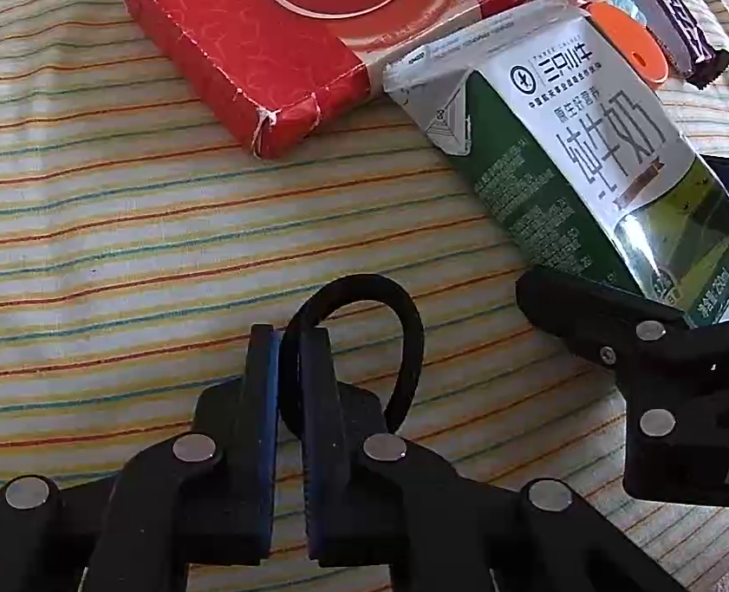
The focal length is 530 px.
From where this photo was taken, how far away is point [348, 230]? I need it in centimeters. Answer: It's about 14.3 centimeters away.
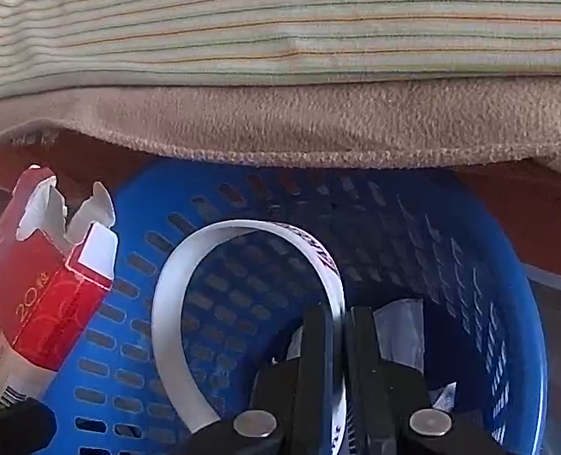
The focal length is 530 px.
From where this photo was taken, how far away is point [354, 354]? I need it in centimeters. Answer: It's about 10.4 centimeters away.
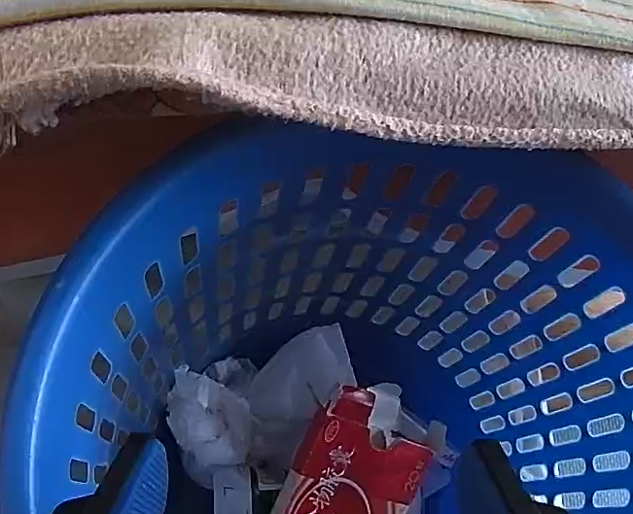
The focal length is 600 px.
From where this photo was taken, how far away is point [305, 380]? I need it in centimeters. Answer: It's about 34.1 centimeters away.
